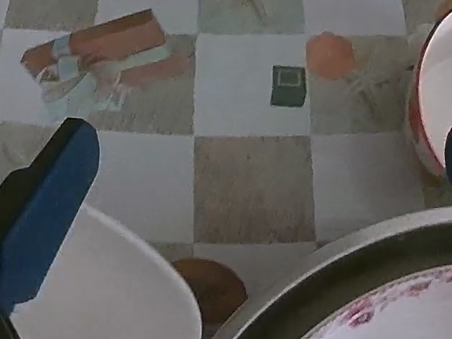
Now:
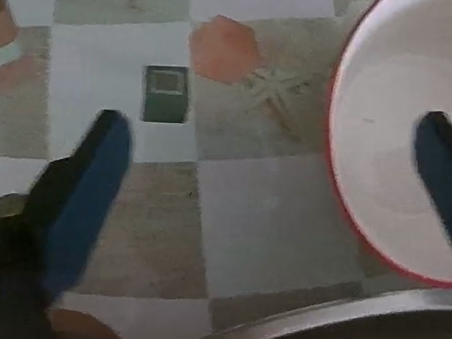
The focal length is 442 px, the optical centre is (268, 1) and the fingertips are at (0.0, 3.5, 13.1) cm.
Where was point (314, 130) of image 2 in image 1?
[392, 114]
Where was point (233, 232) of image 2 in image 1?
[336, 189]
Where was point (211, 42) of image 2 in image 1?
[321, 50]
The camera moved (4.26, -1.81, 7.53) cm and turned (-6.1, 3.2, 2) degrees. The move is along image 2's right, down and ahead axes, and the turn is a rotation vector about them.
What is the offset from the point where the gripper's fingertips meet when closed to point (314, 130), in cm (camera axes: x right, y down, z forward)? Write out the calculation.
Same point in image 1: (392, 114)
Lens distortion: small
Without the rotation = (392, 114) rotated by (6.1, -3.2, -2) degrees = (366, 60)
Shift in y = 60 - 130 = -70 px
Pixels from centre = 60 - 1 = 59 px
Depth = (focal length × move down - pixels from centre × move ahead) / shift = (442 × (-1.81) - 59 × 7.53) / (-70) = (-800.02 - 444.27) / (-70) = -1244.29 / (-70) = 17.8 cm
Right of the camera = (x - centre x) × depth / focal length = (314 - 268) × 17.8 / 442 = 1.9 cm
Down from the camera = (y - centre y) × depth / focal length = (130 - 1) × 17.8 / 442 = 5.2 cm
From the fingertips = (right, down, depth) - fingertips = (1.9, 5.2, 17.8) - (0.0, 3.5, 13.1) = (1.9, 1.7, 4.7) cm
Between the fingers? no
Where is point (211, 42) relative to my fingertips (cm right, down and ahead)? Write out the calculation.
Same point in image 1: (321, 50)
Lens distortion: small
Without the rotation = (321, 50) rotated by (6.1, -3.2, -2) degrees = (297, 1)
Shift in x = 297 - 211 = 86 px
Pixels from centre = 297 - 268 = 29 px
Depth = (focal length × move right - pixels from centre × move ahead) / shift = (442 × 4.26 - 29 × 7.53) / 86 = (1882.92 - 218.37) / 86 = 1664.55 / 86 = 19.4 cm
Right of the camera = (x - centre x) × depth / focal length = (211 - 268) × 19.4 / 442 = -2.5 cm
Down from the camera = (y - centre y) × depth / focal length = (42 - 1) × 19.4 / 442 = 1.8 cm
From the fingertips = (right, down, depth) - fingertips = (-2.5, 1.8, 19.4) - (0.0, 3.5, 13.1) = (-2.5, -1.7, 6.3) cm
Between the fingers? no
